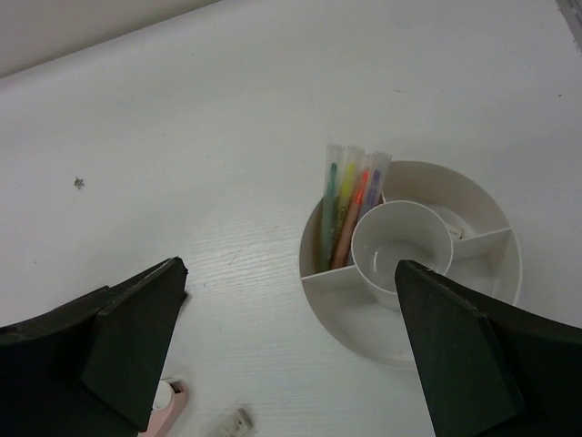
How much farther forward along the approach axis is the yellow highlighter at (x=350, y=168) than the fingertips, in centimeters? 11.4 cm.
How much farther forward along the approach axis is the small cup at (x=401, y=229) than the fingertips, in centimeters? 9.7 cm.
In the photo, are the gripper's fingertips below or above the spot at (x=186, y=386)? Above.
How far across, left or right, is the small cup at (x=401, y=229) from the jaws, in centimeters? Right by 8.9 cm.
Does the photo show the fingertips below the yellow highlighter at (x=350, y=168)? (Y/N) Y.
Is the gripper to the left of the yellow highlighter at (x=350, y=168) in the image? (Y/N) Y.
